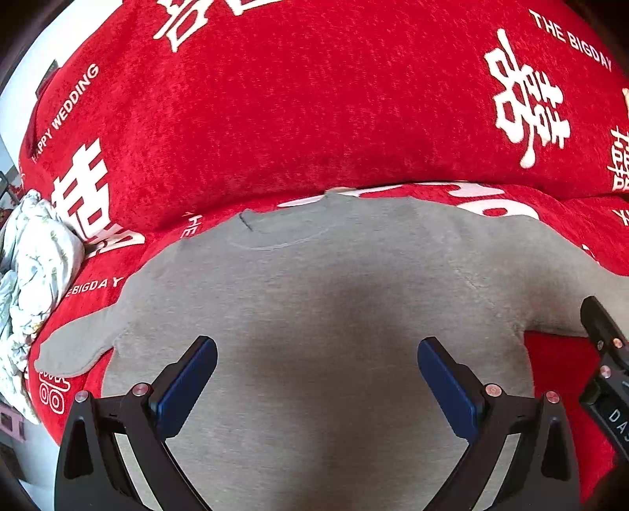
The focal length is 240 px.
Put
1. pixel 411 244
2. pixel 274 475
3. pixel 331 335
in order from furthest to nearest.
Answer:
pixel 411 244
pixel 331 335
pixel 274 475

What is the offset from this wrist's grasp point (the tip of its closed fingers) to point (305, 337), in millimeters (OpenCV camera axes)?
(-9, 19, 53)

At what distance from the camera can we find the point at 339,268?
224mm

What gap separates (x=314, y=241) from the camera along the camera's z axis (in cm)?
25.6

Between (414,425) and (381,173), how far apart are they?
0.28 m

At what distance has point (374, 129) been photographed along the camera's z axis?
0.24 m

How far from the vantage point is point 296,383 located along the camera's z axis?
6.24 inches

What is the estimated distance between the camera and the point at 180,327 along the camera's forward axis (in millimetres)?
215

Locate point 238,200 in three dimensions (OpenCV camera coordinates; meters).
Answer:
(-0.117, -0.101, 0.340)

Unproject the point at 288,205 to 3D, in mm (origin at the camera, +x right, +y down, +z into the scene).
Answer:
(-41, -91, 340)

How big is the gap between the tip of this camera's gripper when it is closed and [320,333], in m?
0.05

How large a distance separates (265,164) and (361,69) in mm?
165

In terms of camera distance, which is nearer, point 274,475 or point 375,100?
point 274,475

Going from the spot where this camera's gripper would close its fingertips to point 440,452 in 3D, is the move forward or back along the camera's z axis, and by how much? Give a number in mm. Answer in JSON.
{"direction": "back", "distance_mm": 26}

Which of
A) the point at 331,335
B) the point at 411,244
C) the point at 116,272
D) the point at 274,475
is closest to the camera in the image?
the point at 274,475

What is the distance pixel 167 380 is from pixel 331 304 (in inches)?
5.76

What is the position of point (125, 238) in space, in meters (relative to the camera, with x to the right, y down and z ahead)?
(-0.462, -0.071, 0.448)

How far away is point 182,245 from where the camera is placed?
312 millimetres

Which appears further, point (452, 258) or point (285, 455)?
point (452, 258)

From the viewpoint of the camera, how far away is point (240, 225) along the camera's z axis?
0.31m

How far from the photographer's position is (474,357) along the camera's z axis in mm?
136

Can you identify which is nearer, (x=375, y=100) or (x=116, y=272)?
(x=375, y=100)

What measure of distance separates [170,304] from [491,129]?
44.6 cm

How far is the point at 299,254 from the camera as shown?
0.815ft

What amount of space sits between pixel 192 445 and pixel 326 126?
1.103ft

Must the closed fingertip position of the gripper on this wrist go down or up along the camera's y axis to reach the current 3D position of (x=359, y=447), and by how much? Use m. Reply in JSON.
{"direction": "down", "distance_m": 0.078}

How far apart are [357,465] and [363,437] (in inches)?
0.79
